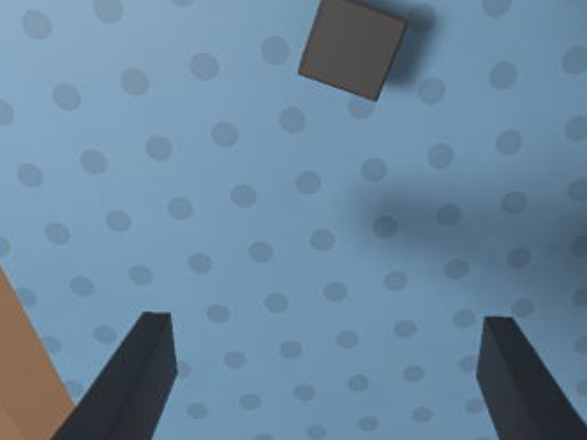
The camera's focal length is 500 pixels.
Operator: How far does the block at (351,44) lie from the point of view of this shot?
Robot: 132 millimetres
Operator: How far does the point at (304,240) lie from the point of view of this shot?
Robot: 190 millimetres
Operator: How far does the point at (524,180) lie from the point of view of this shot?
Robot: 174 millimetres
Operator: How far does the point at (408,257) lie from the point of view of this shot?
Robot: 191 millimetres
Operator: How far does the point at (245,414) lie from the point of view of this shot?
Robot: 232 millimetres
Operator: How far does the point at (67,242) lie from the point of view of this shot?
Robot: 195 millimetres
